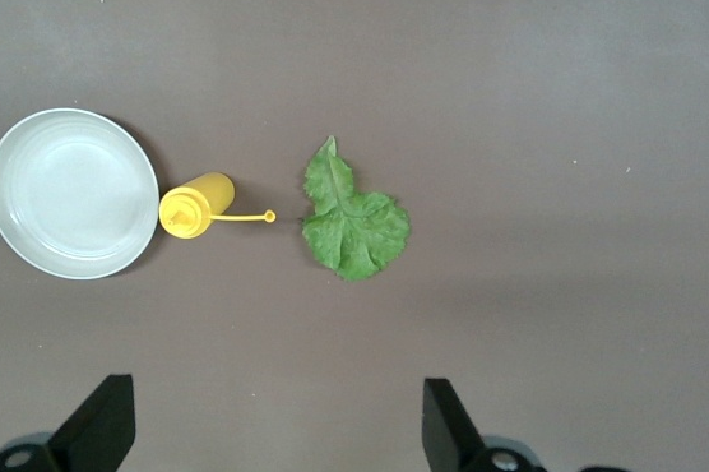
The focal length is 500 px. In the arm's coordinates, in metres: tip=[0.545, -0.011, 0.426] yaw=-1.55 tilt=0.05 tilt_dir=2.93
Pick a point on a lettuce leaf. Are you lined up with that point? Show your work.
Lettuce leaf: pixel (351, 218)
Spot straight below the gripper: (307, 200)
Gap right in the image ≈ 0.052 m
Gap up in the image ≈ -0.020 m
Image right, in the arm's axes = (cos(yaw), sin(yaw)) = (cos(-1.55), sin(-1.55)) = (0.021, -1.000)
Image up, in the arm's axes = (-sin(yaw), cos(yaw)) = (1.000, 0.021)
Move = gap right × image right + gap up × image up = 0.052 × (0.021, -1.000) + (-0.020) × (1.000, 0.021) = (-0.019, -0.052) m
Goal = tip + move = (0.545, -0.011) + (-0.019, -0.052) = (0.526, -0.063) m
Length of the move = √((-0.019)² + (-0.052)²) = 0.055 m
Lined up (within 0.02 m)? 0.055 ≥ 0.02, so no
